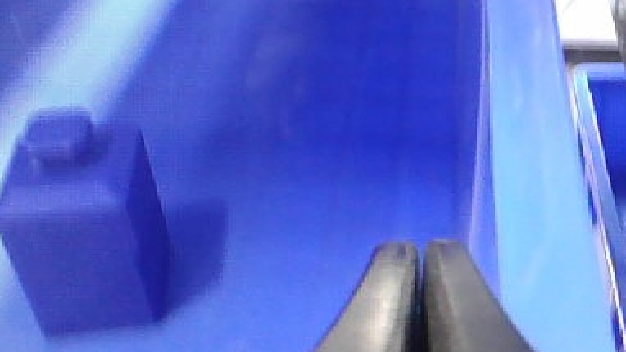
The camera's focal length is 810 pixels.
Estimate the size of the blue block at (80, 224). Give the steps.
Physical size ≈ 8.8 cm
Endpoints: (52, 112), (106, 327)
Apparent size = √((106 - 52)² + (327 - 112)²) = 222 px
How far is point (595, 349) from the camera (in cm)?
13.6
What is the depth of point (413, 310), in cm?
9.9
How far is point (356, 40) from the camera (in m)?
0.49
